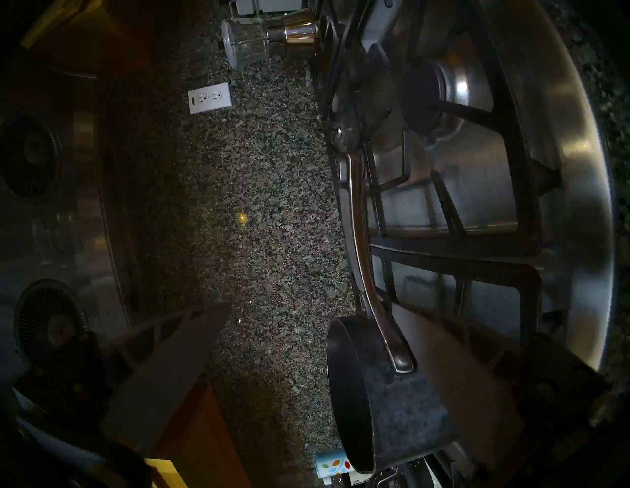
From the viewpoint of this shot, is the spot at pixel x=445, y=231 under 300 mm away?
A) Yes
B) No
A) Yes
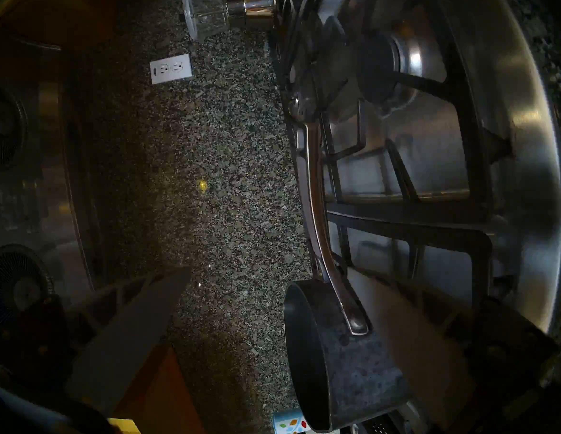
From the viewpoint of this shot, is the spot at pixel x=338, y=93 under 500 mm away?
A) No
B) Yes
B) Yes
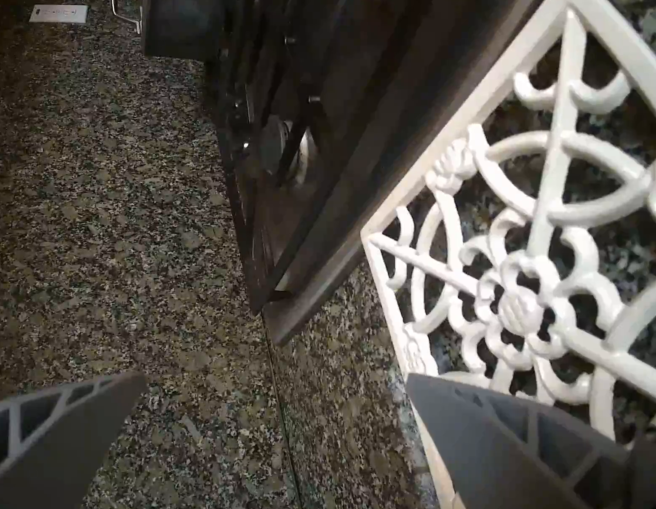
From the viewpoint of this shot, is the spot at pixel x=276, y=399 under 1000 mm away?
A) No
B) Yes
B) Yes
